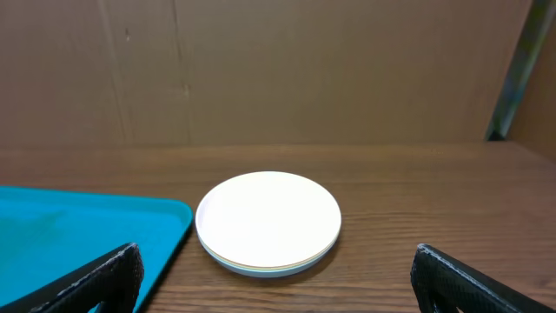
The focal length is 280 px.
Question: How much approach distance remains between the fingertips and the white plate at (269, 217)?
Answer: 243 mm.

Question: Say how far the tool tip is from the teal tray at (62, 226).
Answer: That's about 417 mm.

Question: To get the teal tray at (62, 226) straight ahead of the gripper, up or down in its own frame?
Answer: You'd move down.

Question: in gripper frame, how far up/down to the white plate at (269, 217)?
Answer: Move 166 mm down.

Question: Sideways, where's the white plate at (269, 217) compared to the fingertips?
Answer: Approximately 10 mm to the left.

